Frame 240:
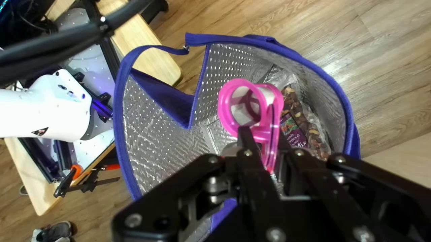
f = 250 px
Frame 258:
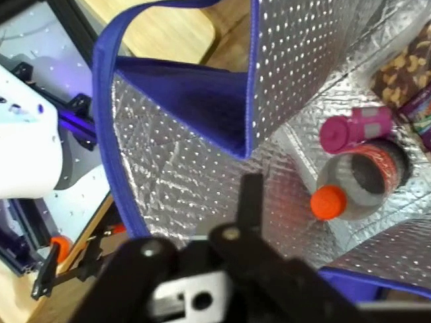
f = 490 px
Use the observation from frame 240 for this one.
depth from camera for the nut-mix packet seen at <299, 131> It's roughly 0.545 m from the lens.
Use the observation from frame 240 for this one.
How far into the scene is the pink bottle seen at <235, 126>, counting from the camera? Estimated at 0.175 m.
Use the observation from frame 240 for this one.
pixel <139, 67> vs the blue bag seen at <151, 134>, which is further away That's pixel <139, 67>.
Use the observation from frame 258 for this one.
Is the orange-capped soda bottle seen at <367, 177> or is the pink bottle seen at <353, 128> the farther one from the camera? The pink bottle, it's more distant.
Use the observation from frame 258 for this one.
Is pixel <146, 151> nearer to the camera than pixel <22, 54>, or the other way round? Looks like pixel <146, 151>.
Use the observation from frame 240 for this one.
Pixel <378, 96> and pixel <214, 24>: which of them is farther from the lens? Pixel <214, 24> sits farther back.
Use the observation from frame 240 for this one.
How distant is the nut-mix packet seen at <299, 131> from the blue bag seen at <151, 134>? It's about 0.322 m.
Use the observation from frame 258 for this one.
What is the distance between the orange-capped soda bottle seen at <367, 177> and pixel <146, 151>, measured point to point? Looks like 0.212 m.
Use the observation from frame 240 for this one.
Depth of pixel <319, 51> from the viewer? It's roughly 1.188 m from the lens.
